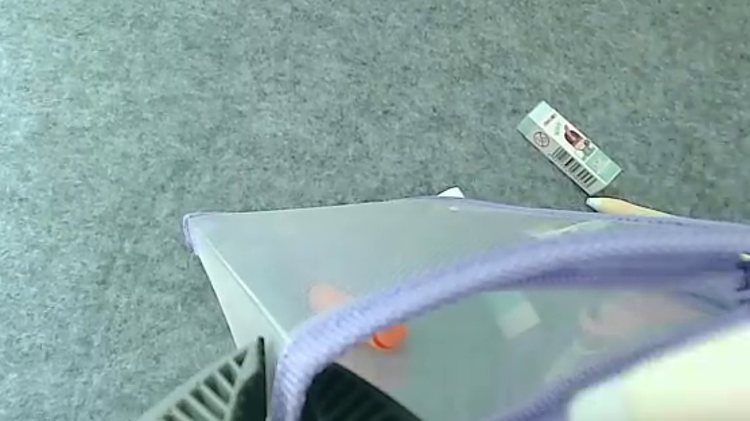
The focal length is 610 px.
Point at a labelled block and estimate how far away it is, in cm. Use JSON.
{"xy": [570, 147], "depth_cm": 35.4}
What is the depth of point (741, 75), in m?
0.40
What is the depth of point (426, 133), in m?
0.34
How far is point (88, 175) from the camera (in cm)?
30.4
